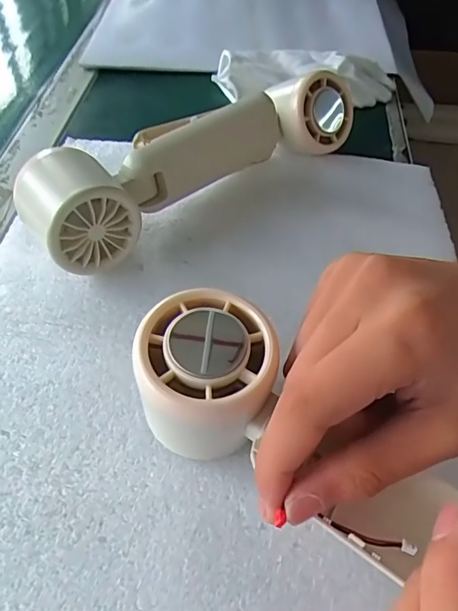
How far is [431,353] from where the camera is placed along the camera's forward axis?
144 millimetres

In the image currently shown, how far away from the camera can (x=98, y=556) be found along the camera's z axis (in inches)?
7.27

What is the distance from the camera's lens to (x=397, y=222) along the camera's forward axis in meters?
0.309

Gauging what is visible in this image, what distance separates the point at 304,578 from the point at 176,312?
0.367ft

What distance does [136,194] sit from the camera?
28.1cm

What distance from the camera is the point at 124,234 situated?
274mm

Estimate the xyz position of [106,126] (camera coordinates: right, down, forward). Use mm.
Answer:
(-111, -161, 433)

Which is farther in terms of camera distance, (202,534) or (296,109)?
(296,109)

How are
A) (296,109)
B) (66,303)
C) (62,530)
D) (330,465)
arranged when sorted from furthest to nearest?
(296,109), (66,303), (62,530), (330,465)

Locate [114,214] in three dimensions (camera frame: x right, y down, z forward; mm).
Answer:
(-62, -49, 260)

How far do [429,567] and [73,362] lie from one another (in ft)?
0.581

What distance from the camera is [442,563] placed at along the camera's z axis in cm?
12.1

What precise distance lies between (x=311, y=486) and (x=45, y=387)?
0.136 meters

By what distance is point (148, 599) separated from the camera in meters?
0.176

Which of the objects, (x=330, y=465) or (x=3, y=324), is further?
(x=3, y=324)

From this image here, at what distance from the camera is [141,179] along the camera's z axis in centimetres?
27.5

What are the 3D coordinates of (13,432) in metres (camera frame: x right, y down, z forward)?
(-0.097, 0.057, 0.216)

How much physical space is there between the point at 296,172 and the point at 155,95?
0.193m

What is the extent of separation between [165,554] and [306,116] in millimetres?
286

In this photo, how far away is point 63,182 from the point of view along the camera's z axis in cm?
27.0

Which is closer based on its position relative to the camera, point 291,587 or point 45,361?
point 291,587

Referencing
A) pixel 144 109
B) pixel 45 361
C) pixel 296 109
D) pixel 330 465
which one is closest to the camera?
pixel 330 465
